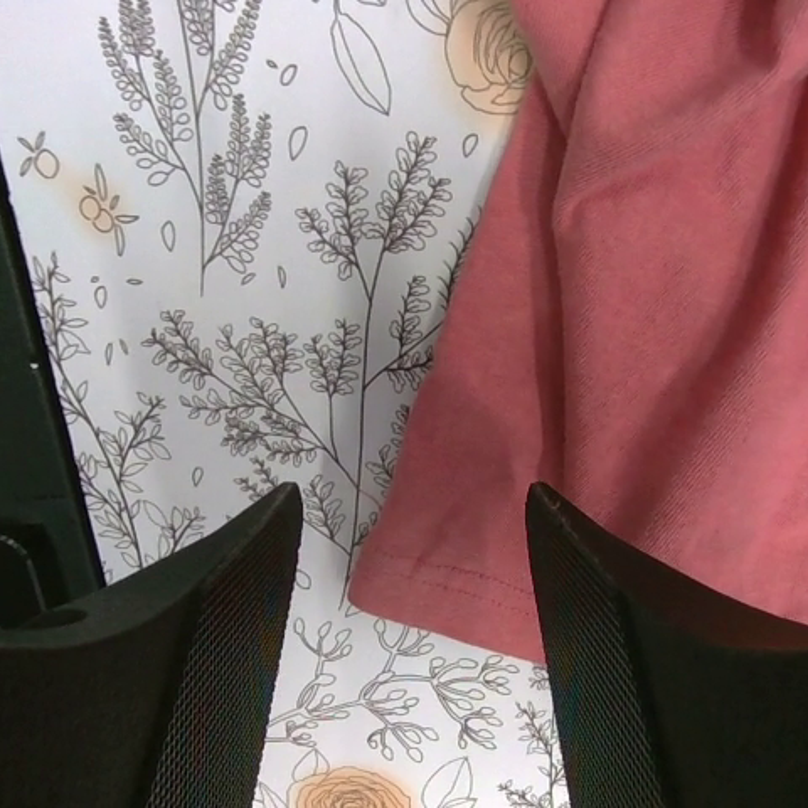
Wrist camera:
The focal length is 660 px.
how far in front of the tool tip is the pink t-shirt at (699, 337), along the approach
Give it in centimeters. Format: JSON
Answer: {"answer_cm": 1.9}
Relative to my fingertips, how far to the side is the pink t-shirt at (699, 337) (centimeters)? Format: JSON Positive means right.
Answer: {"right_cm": 6.0}
